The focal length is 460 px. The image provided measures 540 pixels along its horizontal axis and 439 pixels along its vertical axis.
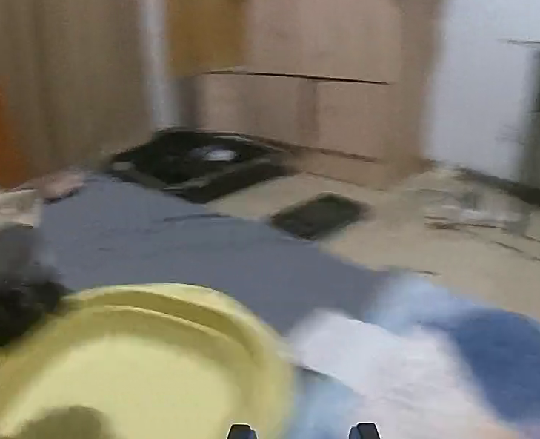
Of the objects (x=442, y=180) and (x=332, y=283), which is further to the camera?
(x=442, y=180)

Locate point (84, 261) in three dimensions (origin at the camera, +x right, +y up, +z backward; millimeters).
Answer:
(-242, -45, -566)

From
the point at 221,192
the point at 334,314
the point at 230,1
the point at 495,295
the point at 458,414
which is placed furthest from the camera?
the point at 230,1

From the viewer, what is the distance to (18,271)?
0.706ft

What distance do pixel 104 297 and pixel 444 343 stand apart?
29.9 cm

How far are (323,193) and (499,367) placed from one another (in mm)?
1672

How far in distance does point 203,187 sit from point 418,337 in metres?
1.545

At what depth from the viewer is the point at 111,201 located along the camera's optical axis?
714mm

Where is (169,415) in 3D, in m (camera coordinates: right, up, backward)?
(-0.072, -0.133, -0.293)

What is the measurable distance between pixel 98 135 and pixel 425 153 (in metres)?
1.626

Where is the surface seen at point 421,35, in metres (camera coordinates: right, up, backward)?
(0.652, 0.857, -1.892)

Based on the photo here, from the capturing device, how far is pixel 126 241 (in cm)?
59.9

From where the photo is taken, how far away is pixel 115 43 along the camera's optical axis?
2.109m

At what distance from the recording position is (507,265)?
1.425 meters

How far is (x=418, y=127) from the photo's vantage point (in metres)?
2.087

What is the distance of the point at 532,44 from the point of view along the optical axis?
1.454 metres

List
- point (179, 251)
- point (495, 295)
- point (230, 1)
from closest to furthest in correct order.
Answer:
1. point (179, 251)
2. point (495, 295)
3. point (230, 1)

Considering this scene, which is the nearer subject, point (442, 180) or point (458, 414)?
point (458, 414)

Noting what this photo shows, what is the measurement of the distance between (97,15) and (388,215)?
1.645 meters

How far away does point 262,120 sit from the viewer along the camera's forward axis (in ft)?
7.588

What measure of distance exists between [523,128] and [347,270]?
1.814 m

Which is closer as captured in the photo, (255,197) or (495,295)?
(495,295)

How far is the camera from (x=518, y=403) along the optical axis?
0.990 ft
